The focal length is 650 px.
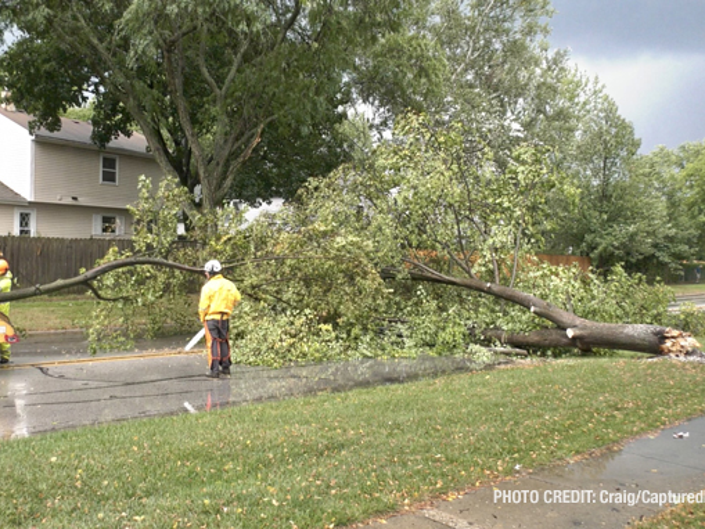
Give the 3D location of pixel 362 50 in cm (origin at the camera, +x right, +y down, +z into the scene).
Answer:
(28, -644, 1960)

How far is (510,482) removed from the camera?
4881mm

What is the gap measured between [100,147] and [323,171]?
28.4 ft

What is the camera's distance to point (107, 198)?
28.2 meters

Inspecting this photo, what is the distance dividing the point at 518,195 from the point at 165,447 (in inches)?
378

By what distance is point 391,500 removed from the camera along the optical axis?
4348mm

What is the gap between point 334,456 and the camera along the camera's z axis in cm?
521

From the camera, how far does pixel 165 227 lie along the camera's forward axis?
35.8ft

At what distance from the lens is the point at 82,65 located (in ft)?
63.0

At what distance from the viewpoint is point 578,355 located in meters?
12.5

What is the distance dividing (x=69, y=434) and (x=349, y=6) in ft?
43.7

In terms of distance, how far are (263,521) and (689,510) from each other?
2.78m

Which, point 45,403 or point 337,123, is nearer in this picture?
point 45,403

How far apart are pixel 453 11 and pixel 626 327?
2210 cm

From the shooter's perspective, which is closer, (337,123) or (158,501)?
(158,501)

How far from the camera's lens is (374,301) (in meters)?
11.8

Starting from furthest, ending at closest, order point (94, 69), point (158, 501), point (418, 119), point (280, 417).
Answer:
point (94, 69), point (418, 119), point (280, 417), point (158, 501)

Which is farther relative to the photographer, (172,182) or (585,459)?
(172,182)

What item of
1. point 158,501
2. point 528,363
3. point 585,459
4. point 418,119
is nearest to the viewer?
point 158,501

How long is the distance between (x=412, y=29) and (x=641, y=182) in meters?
13.5

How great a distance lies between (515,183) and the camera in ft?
43.6

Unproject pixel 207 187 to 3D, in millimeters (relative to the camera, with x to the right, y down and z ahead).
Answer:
(-3914, -2068, 17302)

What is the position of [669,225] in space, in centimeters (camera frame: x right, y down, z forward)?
(1611, -201, 3399)
